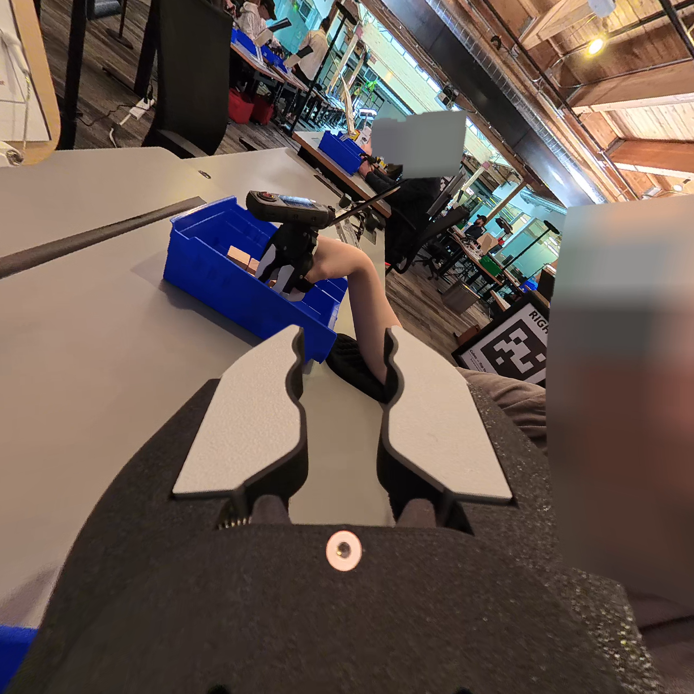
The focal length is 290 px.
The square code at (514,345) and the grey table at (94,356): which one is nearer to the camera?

The closer one is the grey table.

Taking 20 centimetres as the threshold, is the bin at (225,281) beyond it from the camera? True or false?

true

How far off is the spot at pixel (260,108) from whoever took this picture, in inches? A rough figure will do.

Looks like 174 inches.

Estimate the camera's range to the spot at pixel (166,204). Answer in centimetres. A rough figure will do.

59 centimetres or so.

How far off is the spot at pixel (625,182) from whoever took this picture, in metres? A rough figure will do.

Somewhere near 4.57 metres.

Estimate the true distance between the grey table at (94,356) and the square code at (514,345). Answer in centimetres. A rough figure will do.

95 centimetres or so.

